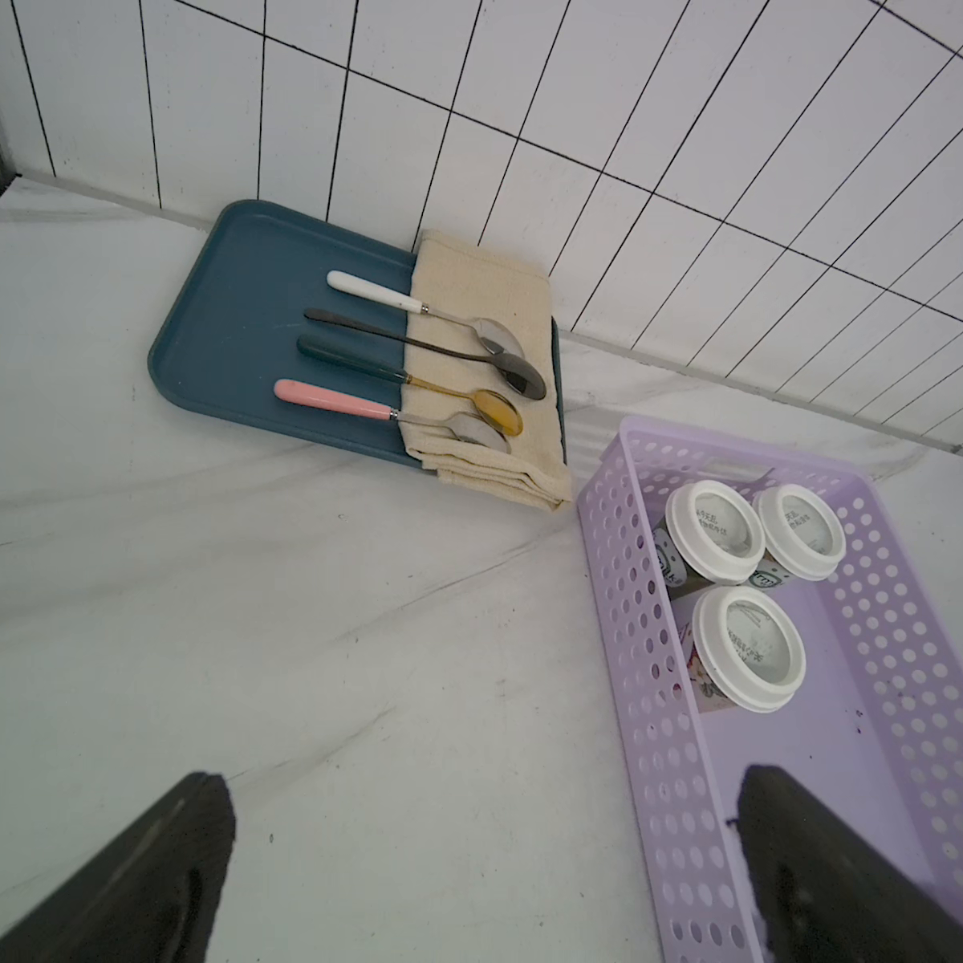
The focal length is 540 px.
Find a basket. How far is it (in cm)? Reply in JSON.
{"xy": [883, 733], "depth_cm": 41.4}
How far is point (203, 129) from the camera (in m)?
0.42
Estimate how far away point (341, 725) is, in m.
0.30
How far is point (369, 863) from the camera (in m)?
0.27
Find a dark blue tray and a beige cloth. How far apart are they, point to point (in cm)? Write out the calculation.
Dark blue tray: pixel (225, 346), depth ~ 39.5 cm
Beige cloth: pixel (466, 278), depth ~ 49.5 cm
Offset across the image ~ 19.5 cm
Depth offset = 49.5 - 39.5 = 10.0 cm
Distance = sqrt(offset across the image**2 + depth offset**2) = sqrt(19.5**2 + 10.0**2) = 21.9 cm
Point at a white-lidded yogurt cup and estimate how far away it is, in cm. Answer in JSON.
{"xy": [707, 536], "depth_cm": 35.1}
